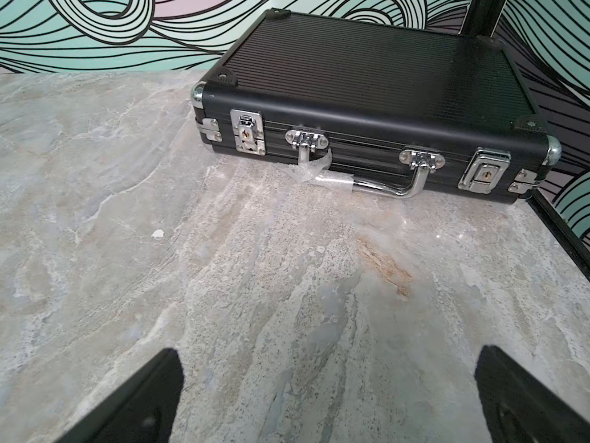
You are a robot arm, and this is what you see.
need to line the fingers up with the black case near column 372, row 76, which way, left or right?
right

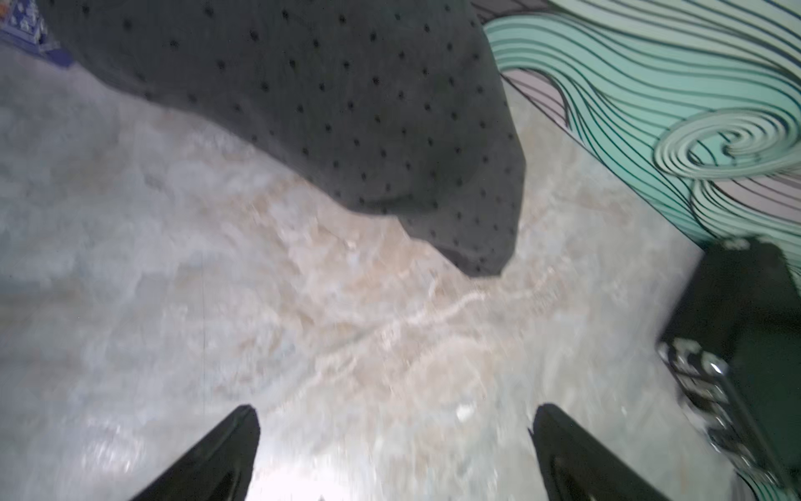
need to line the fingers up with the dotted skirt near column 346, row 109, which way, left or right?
left

